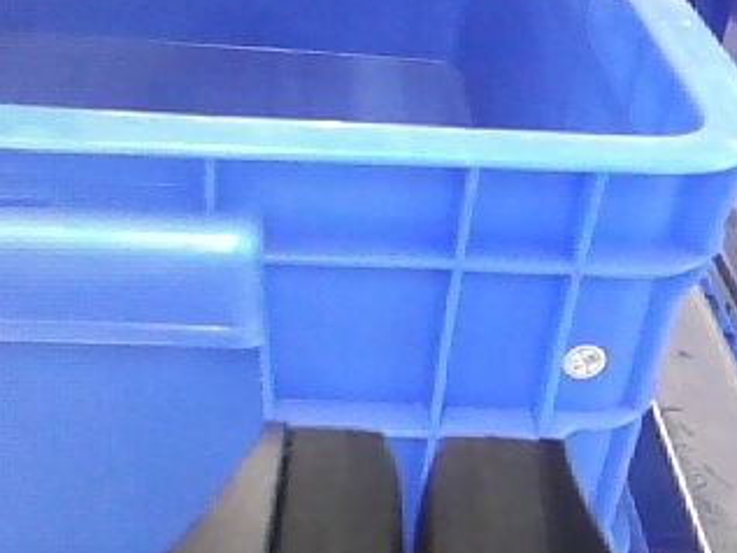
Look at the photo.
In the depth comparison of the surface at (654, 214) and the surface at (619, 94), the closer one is the surface at (654, 214).
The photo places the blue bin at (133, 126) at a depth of 22.9cm.
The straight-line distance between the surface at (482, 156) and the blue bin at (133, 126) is 7.0cm.
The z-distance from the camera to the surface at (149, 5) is 61.9cm.
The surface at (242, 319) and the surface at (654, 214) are 9.2cm apart.
